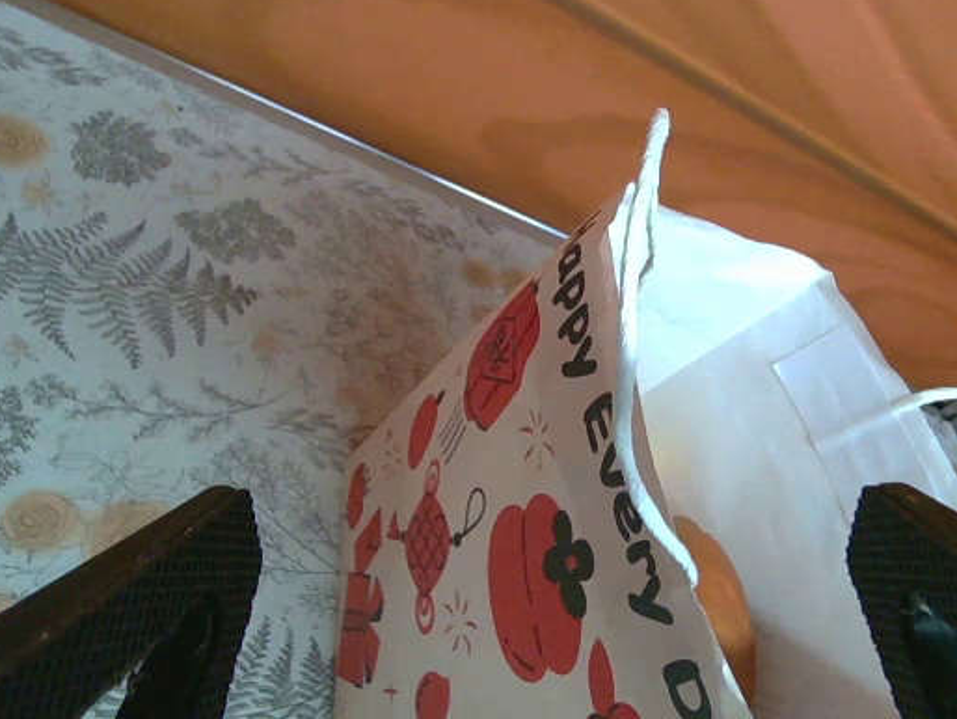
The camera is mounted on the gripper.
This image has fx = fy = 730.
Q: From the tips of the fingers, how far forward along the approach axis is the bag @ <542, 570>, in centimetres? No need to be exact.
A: ~9 centimetres
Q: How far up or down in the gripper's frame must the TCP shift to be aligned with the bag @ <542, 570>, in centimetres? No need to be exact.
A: down: 11 centimetres
